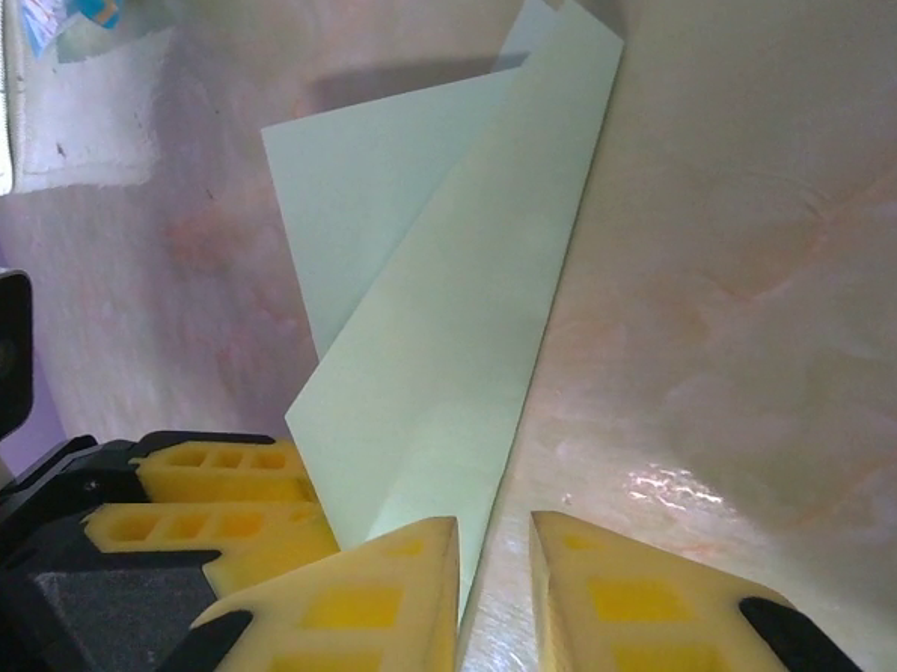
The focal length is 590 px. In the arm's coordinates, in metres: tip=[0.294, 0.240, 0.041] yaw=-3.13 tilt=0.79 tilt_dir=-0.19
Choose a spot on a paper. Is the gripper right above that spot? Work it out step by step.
Paper: at (406, 416)
Where the gripper would land: (595, 469)
Error right in the image ≈ -0.041 m
Error up in the image ≈ 0.002 m
Image right, in the arm's axes = (cos(yaw), sin(yaw)) = (cos(-3.13), sin(-3.13)) = (-1.000, -0.012)
Image up, in the arm's axes = (-sin(yaw), cos(yaw)) = (0.012, -1.000)
Move = error right · image right + error up · image up = -0.041 · (-1.000, -0.012) + 0.002 · (0.012, -1.000) = (0.041, -0.002) m
Target = tip + move = (0.294, 0.240) + (0.041, -0.002) = (0.335, 0.238) m
Distance to move = √(0.041² + (-0.002)²) = 0.041 m
Lined up (within 0.02 m)? 0.041 ≥ 0.02, so no
